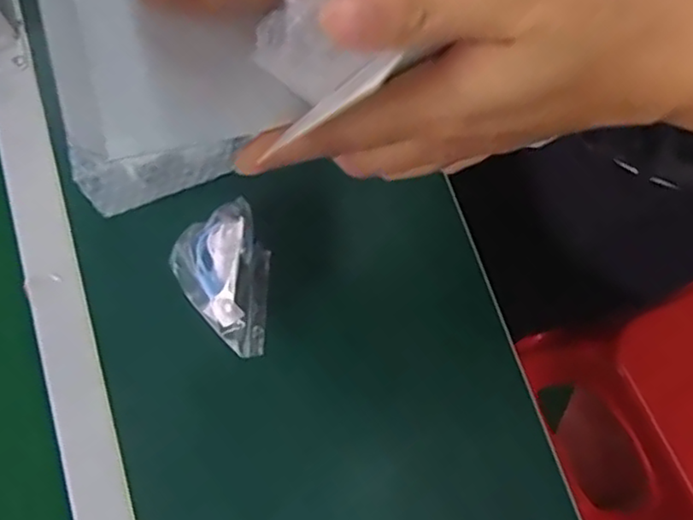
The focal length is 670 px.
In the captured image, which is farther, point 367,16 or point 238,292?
point 238,292

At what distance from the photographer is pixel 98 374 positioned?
49.7 centimetres

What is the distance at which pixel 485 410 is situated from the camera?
0.62 metres

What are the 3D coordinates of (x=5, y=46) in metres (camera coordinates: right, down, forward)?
(-0.286, -0.179, 0.564)

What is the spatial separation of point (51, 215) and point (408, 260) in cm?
32.3

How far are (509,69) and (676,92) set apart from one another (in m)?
0.05

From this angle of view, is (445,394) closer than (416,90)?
No

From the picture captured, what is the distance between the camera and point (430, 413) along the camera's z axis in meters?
0.63

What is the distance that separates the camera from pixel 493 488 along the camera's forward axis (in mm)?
587

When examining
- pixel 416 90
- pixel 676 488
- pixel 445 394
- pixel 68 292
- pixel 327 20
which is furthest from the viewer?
pixel 676 488

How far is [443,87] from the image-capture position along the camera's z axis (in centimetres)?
20.8

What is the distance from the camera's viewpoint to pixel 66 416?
48.1 cm

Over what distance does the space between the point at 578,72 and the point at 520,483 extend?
1.535ft

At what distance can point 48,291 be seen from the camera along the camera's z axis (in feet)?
1.67

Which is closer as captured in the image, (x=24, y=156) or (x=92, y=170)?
(x=92, y=170)

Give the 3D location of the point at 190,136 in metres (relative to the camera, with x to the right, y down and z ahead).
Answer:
(-0.057, -0.045, 0.248)

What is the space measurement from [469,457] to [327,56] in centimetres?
48.1

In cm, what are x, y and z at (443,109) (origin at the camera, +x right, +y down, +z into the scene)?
(3.0, -4.7, 21.2)

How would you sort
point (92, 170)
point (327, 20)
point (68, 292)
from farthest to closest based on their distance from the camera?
point (68, 292), point (92, 170), point (327, 20)

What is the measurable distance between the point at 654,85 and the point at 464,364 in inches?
18.19

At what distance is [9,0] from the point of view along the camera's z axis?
578 mm

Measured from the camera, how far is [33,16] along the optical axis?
1.885ft

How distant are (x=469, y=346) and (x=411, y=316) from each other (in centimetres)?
6.3
